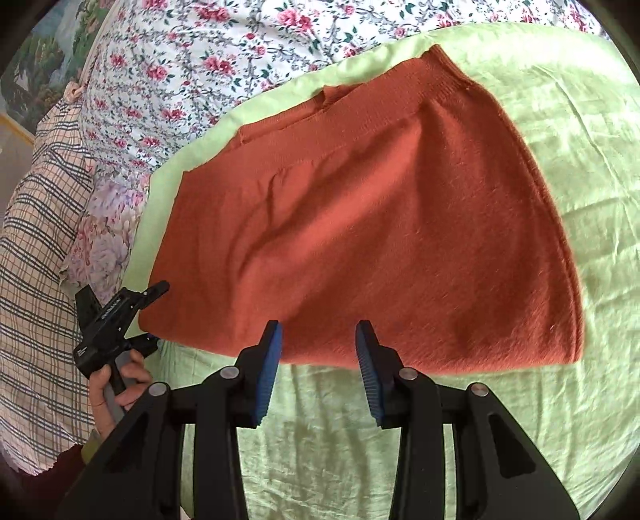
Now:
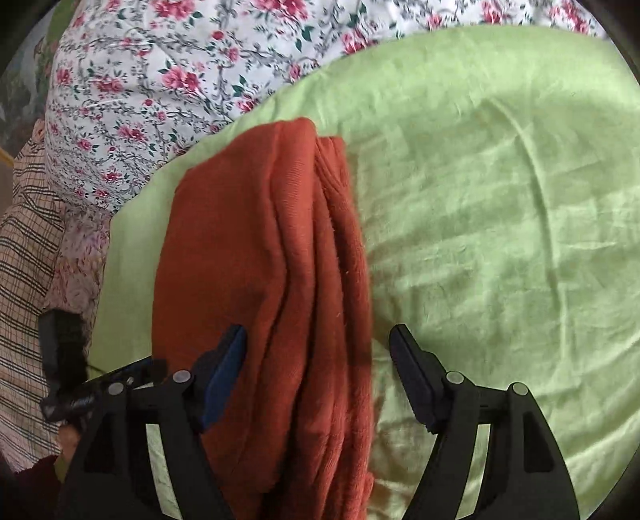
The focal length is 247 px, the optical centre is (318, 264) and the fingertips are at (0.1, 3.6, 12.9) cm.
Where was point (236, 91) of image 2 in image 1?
[347, 37]
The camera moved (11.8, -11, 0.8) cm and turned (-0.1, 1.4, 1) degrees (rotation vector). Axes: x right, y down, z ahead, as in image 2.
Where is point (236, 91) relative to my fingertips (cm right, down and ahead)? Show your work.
In image 1: (347, 37)
Lens distortion: too large to triangulate
Depth by eye ≈ 21.6 cm
Right of the camera ≈ -9.1 cm
Down from the camera ≈ -19.4 cm
Offset = (right, down, depth) - fingertips = (-9.1, -19.4, 21.6) - (0.1, 3.6, 12.9) = (-9.2, -23.0, 8.7) cm
Would the fingertips close on that exact spot? no
